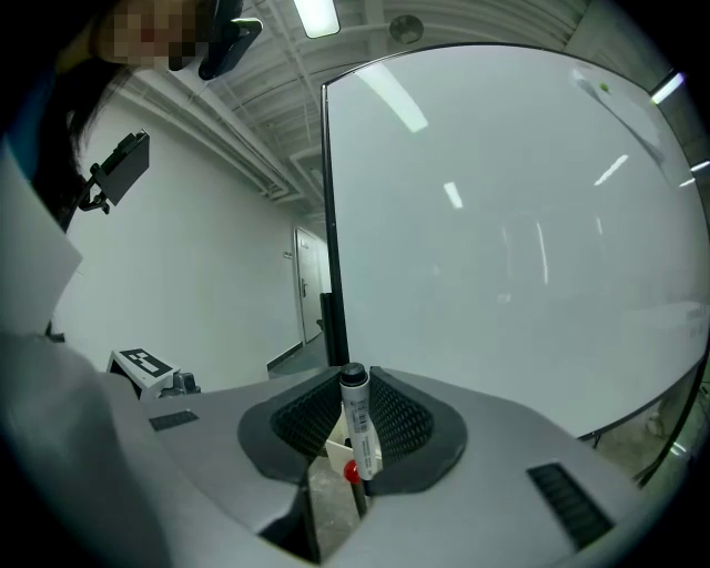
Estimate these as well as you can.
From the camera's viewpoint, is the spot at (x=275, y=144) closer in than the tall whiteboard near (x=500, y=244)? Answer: No
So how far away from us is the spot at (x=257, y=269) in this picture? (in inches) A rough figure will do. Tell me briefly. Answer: The spot at (x=257, y=269) has a depth from the camera of 69 in.
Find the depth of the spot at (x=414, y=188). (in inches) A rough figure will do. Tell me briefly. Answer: The distance from the camera to the spot at (x=414, y=188) is 9 in.
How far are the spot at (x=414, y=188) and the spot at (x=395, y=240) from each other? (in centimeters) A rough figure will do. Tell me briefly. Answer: The spot at (x=395, y=240) lies at a distance from the spot at (x=414, y=188) of about 8 cm.
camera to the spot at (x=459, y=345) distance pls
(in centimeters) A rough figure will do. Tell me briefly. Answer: The estimated depth of the spot at (x=459, y=345) from the camera is 20 cm.
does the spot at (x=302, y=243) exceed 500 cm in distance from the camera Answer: No
